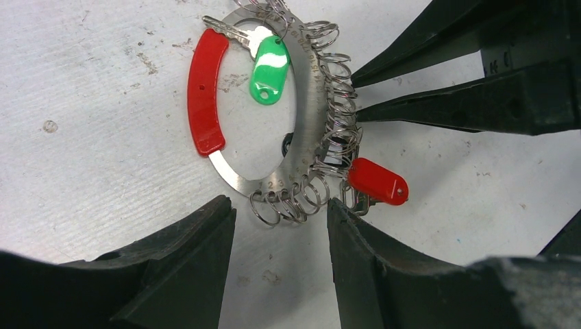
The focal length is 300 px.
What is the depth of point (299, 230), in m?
0.183
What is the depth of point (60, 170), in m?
0.152
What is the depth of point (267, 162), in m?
0.186
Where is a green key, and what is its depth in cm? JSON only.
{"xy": [271, 65], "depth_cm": 19.5}
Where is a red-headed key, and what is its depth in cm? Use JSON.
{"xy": [374, 181], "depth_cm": 19.8}
